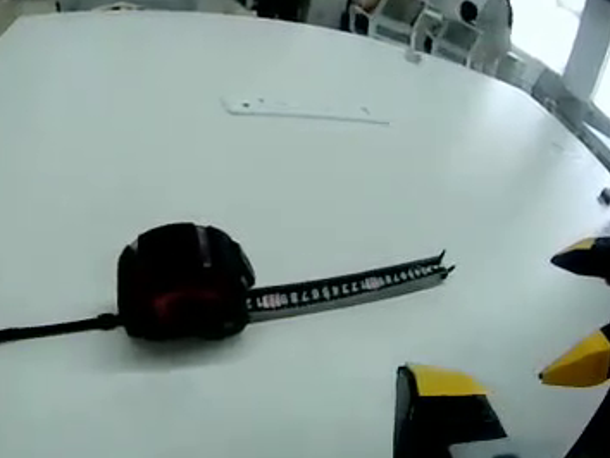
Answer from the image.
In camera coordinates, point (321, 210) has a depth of 41.0cm.
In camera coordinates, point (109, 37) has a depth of 62.3cm.
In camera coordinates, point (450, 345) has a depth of 33.3cm.
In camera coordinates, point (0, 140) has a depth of 32.4cm.
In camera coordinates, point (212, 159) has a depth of 41.6cm.
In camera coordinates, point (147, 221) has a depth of 32.0cm.
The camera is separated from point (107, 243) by 28.8cm.
